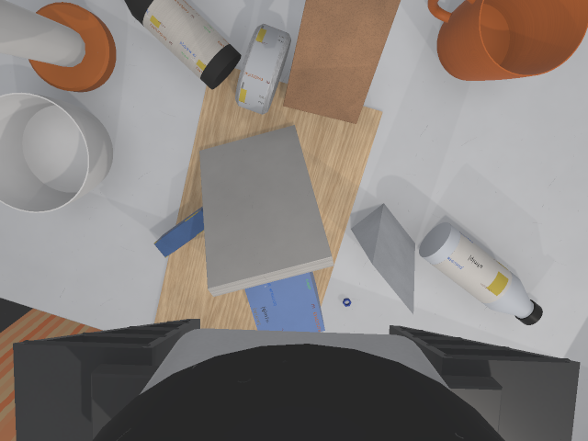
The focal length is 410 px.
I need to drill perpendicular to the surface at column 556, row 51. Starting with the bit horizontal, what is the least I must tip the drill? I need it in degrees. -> 2
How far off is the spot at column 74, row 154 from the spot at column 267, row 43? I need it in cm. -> 26.7
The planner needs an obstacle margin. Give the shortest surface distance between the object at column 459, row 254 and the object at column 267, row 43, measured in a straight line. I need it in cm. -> 24.8
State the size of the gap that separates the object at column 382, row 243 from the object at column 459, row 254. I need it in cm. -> 0.5
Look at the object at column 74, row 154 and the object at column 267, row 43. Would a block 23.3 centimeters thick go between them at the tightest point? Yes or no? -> no
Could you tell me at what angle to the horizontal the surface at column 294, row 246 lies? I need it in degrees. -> 51
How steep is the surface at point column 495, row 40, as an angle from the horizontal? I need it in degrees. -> 0
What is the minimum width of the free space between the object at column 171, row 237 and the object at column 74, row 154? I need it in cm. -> 9.0
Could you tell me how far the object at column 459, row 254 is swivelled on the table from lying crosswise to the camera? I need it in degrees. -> 37
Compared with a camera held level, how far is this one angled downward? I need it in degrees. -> 76
